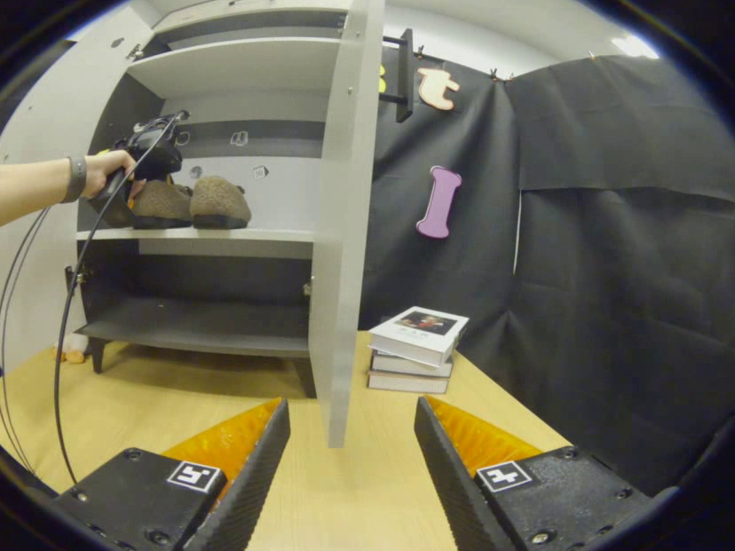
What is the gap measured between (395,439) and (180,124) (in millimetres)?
1108

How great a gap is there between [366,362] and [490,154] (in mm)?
1312

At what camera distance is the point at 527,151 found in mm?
1231

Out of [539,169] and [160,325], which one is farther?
[539,169]

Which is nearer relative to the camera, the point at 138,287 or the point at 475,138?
the point at 138,287

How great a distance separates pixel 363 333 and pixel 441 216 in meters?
0.683

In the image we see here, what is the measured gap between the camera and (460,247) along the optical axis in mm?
1310

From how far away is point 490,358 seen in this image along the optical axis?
141.4cm

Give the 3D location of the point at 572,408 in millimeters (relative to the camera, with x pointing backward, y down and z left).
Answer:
(-853, 616, -890)

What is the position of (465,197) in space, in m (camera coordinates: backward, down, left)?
(-1.283, -0.431, -0.476)

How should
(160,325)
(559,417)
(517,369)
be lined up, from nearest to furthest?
(160,325), (559,417), (517,369)

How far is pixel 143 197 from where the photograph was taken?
1.247 feet

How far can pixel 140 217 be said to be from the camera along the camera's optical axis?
381mm

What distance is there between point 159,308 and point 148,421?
1.118ft

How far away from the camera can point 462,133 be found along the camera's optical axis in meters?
1.240

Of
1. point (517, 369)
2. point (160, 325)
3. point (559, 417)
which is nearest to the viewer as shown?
point (160, 325)

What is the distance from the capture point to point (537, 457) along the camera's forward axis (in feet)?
0.226

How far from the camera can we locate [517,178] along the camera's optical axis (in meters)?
1.312

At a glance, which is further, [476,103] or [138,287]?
[476,103]

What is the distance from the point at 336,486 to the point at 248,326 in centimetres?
43.1

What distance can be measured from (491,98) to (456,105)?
292mm

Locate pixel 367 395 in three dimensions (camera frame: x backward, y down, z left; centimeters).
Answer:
(-68.8, 35.4, -0.5)

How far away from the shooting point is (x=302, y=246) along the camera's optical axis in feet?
2.816
